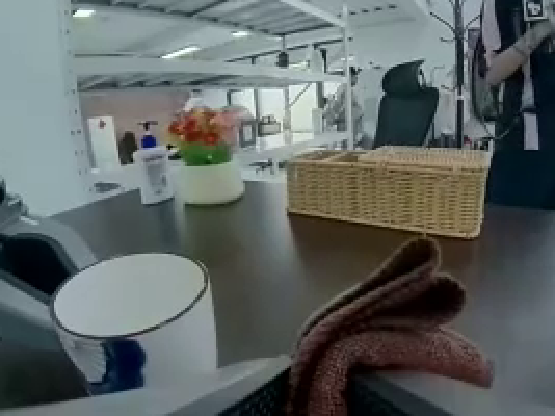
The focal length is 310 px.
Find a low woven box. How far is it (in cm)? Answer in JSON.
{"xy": [431, 192], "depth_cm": 40.4}
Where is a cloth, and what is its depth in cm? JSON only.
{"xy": [389, 321], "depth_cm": 9.8}
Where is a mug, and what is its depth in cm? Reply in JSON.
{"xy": [167, 344], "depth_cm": 12.8}
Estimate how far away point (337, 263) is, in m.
0.357
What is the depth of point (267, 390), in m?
0.084
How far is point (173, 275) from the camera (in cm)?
16.1
